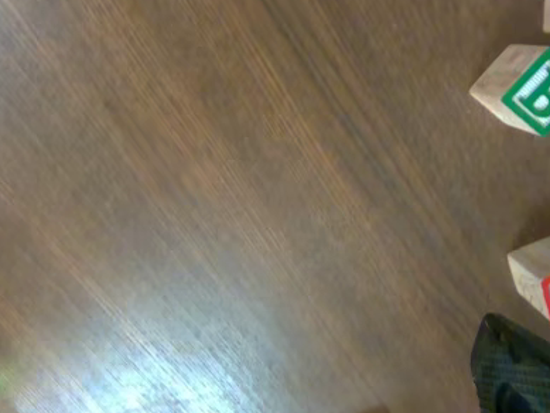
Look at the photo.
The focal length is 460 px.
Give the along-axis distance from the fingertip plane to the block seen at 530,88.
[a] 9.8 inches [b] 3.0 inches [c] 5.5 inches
c
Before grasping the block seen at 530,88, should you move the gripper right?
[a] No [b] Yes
b
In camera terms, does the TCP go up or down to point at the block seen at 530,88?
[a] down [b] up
b
